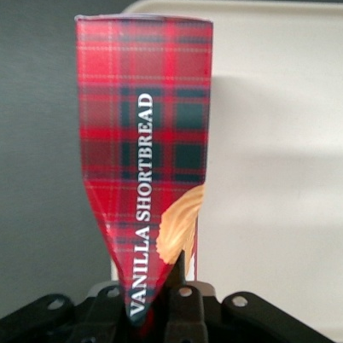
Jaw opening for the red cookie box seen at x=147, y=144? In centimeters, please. 3.9
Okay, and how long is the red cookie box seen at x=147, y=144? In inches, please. 3.7
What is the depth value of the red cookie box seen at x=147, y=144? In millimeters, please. 101
